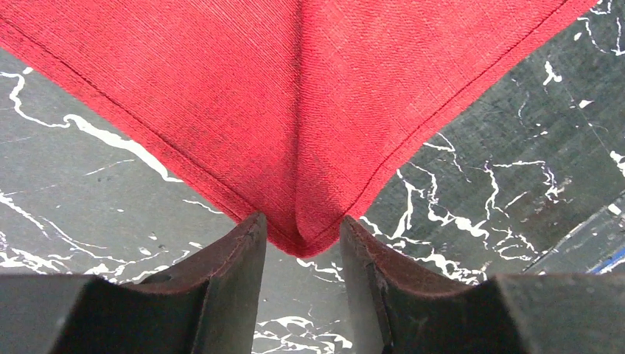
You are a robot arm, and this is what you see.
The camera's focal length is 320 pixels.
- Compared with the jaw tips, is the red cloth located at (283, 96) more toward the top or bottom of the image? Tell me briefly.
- The red cloth located at (283, 96) is closer to the top edge than the jaw tips.
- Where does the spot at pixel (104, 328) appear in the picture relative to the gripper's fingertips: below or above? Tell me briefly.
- In the picture, the spot at pixel (104, 328) is below the gripper's fingertips.
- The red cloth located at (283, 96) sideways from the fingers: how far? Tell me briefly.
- Approximately 8mm left.
